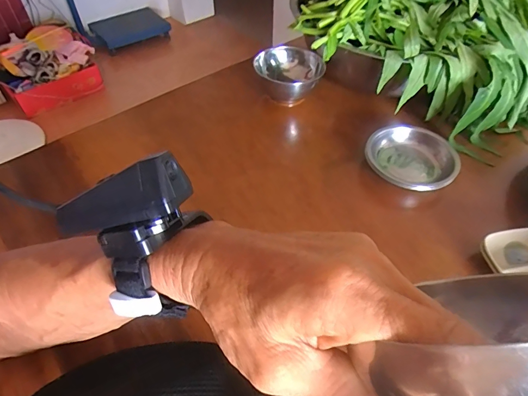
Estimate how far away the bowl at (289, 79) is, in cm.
56.9
